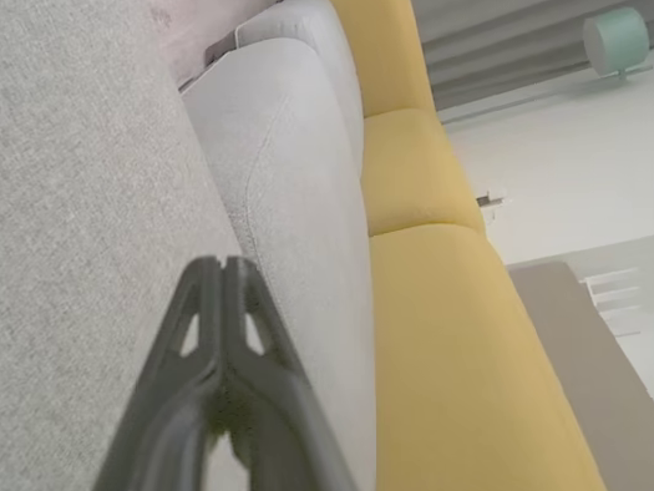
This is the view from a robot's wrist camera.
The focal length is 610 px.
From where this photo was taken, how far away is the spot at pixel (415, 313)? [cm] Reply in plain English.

Relative to the camera, the spot at pixel (415, 313) sits at a depth of 140.7 centimeters.

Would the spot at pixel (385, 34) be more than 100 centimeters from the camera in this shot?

Yes.

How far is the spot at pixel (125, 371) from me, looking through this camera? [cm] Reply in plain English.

From the viewpoint of this photo, the spot at pixel (125, 371) is 21.9 centimeters away.

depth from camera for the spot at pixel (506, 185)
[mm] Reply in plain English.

The distance from the camera to the spot at pixel (506, 185) is 2600 millimeters.

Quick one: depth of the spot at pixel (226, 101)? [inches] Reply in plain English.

Looking through the camera, the spot at pixel (226, 101) is about 36.7 inches away.

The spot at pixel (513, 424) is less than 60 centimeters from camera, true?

No.

